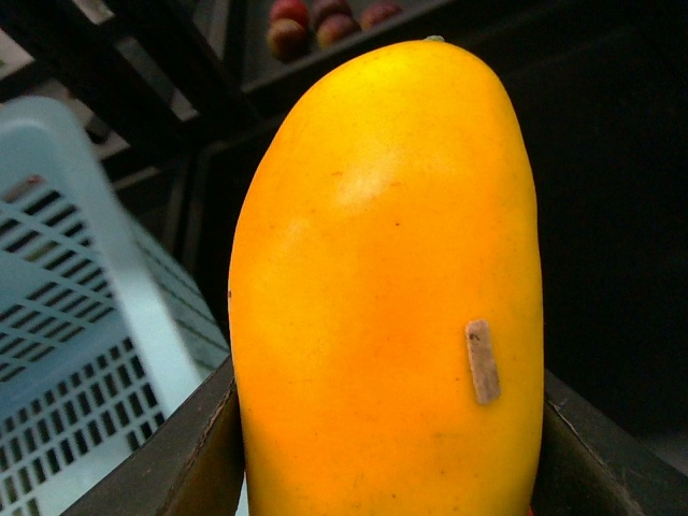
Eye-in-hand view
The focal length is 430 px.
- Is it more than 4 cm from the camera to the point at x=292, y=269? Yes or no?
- yes
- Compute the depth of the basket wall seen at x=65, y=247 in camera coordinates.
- 28.9 cm
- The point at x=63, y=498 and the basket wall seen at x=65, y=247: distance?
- 21.0 cm
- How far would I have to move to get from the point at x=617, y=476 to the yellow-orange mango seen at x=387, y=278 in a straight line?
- 4.4 cm
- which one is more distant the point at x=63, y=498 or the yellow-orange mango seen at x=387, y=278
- the point at x=63, y=498
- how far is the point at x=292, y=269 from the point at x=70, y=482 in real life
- 39.5 cm
